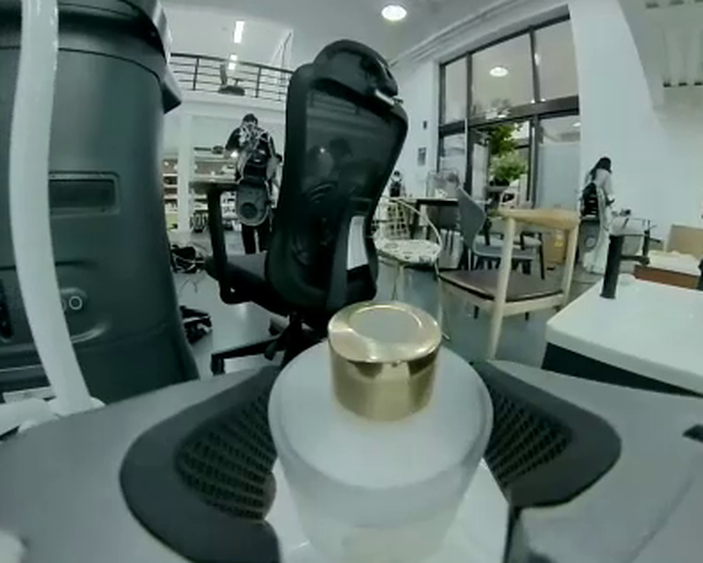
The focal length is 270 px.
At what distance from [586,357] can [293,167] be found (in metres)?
0.743

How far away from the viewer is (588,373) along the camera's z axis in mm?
390

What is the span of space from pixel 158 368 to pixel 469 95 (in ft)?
21.795

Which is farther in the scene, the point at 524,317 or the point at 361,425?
the point at 524,317

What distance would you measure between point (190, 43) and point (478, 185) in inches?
253.48

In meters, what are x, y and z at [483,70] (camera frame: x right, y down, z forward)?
(2.769, -4.467, 4.220)

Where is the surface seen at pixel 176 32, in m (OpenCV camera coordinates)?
(-3.349, -4.274, 3.202)

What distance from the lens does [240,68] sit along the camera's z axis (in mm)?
4149

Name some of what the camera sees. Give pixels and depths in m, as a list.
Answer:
- bottle [380, 437]: 0.069 m
- gold cap [386, 357]: 0.062 m

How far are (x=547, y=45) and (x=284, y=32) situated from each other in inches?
209.21

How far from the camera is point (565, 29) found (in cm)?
257.3

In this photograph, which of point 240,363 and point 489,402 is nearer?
point 489,402

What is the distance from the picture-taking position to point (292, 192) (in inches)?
25.27

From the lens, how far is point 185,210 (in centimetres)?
427.3

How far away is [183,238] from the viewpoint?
3832mm

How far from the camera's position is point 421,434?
0.225ft

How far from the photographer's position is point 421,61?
5.041 metres

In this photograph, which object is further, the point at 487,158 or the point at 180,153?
the point at 487,158
